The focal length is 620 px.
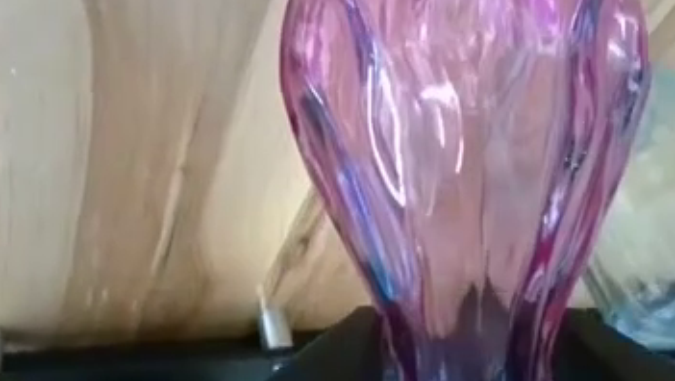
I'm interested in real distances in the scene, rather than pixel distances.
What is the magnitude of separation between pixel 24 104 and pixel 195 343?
13.6 cm

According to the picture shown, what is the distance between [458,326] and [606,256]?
0.407ft

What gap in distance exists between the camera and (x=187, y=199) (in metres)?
0.204

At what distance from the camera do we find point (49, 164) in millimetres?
180

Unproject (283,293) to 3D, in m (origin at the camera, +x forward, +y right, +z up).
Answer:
(0.265, -0.022, -0.043)

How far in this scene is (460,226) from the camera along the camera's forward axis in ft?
0.242

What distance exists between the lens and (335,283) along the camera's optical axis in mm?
268

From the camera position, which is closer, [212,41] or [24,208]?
[212,41]

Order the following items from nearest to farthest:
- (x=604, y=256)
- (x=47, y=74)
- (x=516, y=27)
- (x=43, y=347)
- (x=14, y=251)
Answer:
(x=516, y=27) → (x=47, y=74) → (x=604, y=256) → (x=14, y=251) → (x=43, y=347)

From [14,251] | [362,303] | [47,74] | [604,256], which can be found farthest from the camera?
[362,303]

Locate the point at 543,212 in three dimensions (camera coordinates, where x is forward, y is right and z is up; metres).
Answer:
(0.072, 0.025, -0.003)

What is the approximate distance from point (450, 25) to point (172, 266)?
0.183 m

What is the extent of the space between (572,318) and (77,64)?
0.126 m

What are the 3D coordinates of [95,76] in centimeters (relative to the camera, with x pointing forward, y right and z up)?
(16.1, -5.8, 2.7)

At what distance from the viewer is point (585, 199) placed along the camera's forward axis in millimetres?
73

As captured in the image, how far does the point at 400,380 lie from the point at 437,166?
32mm

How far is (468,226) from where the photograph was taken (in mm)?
74

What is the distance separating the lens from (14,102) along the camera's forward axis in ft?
0.532

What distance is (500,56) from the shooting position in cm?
6.8

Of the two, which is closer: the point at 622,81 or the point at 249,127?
the point at 622,81

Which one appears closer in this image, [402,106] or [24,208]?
[402,106]

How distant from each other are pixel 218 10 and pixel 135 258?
0.335ft

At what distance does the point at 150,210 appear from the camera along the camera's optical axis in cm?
20.4
